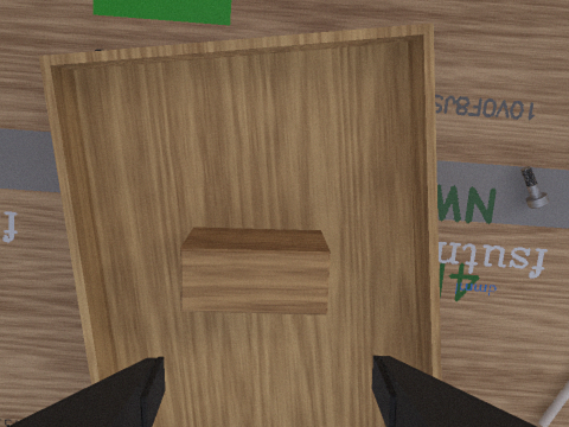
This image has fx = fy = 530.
Of the tray @ (254, 167) and the block @ (255, 271), the one with the larger depth is the tray.
The vector from the bolt @ (534, 190) to the spot at pixel (96, 127) has a length of 9.8 inches.
distance from the tray @ (254, 167) to the block @ (255, 271) is roughly 2.7 inches
In this image, the depth of the bolt @ (534, 190) is roughly 11.9 inches.
Measured in 3D, the distance from the spot at pixel (387, 135) to the spot at pixel (75, 128) is 6.7 inches.
The spot at pixel (387, 135) sits 11.8 inches from the camera.
Along the camera's viewing axis, the spot at pixel (324, 110) is 11.6 inches out.
